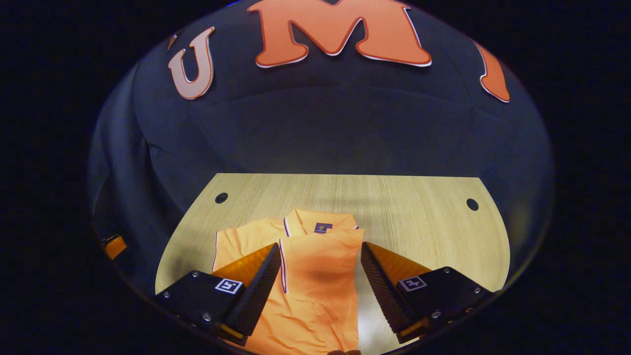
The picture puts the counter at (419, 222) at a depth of 319 mm.
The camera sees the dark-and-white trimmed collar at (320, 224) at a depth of 365 mm.
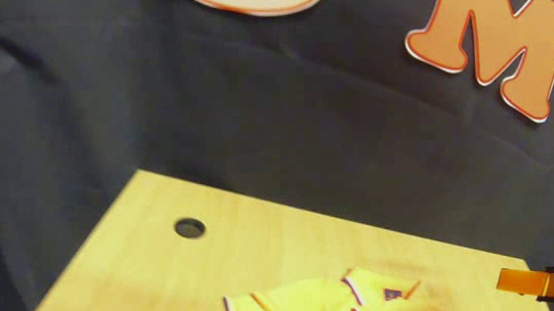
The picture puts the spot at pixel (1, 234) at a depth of 503 mm.
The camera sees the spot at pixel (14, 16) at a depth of 394 mm.
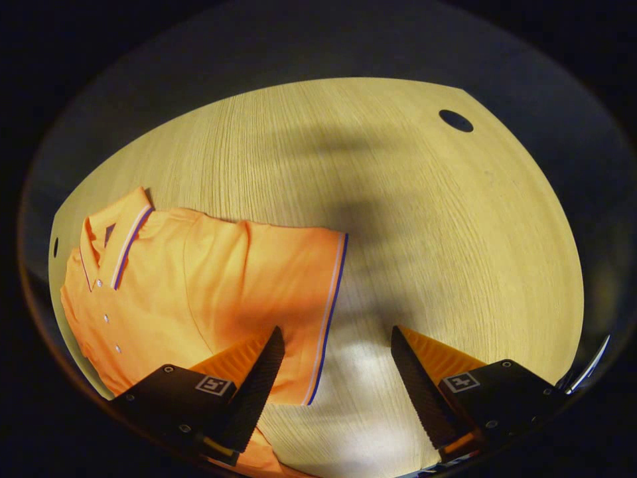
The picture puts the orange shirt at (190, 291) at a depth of 142 mm.
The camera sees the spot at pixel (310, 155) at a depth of 179 mm.
